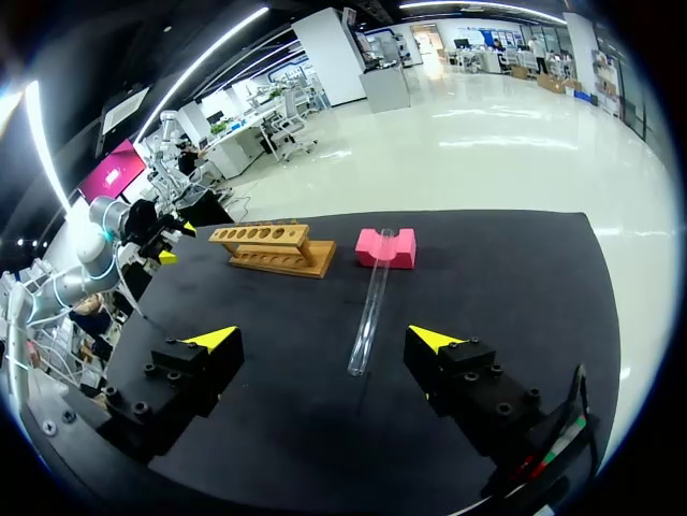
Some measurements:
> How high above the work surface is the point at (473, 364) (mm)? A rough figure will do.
around 171 mm
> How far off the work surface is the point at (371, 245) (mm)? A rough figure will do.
around 35 mm
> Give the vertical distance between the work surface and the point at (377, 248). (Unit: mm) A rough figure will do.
around 29 mm
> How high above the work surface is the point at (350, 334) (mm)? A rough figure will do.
around 0 mm
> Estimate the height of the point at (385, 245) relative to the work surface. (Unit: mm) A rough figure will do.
around 25 mm
